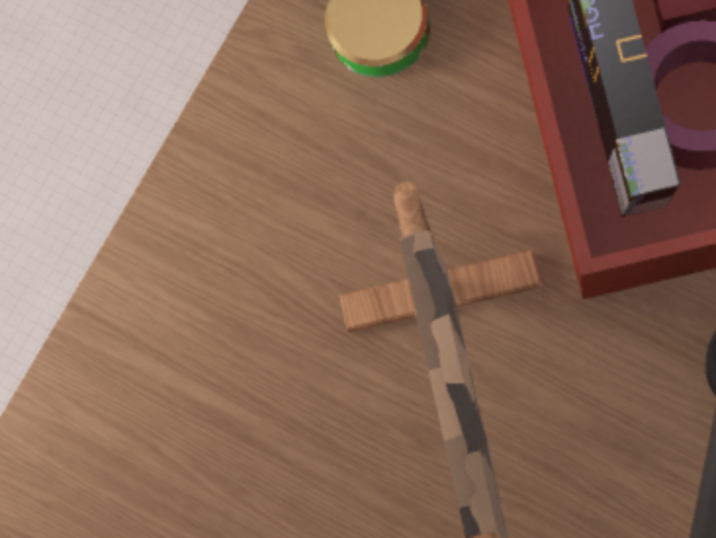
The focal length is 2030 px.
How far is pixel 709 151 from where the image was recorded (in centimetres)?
159.2

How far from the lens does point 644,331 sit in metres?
1.610

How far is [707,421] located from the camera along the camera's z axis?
158.4 centimetres

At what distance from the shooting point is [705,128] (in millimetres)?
1644

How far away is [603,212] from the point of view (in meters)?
1.637

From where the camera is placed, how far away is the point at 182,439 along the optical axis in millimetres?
1635

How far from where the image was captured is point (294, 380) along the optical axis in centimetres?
163.6

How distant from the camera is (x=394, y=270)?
1.649 m
